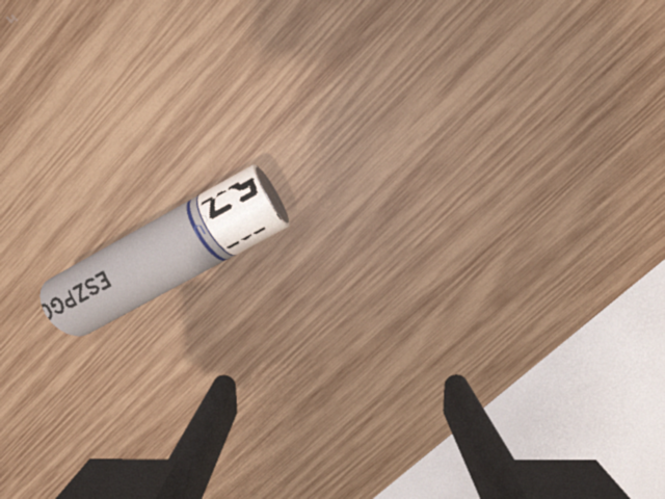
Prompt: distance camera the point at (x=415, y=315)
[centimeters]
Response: I'd estimate 11.8 centimeters.

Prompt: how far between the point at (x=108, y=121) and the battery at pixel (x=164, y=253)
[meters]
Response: Estimated: 0.043 meters.

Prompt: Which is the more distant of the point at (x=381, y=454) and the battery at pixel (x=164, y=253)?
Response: It's the point at (x=381, y=454).

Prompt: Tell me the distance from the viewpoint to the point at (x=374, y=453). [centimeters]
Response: Roughly 12.7 centimeters.

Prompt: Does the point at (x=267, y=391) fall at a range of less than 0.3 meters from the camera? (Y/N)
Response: Y

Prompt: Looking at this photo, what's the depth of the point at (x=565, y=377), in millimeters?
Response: The point at (x=565, y=377) sits about 122 millimeters away.

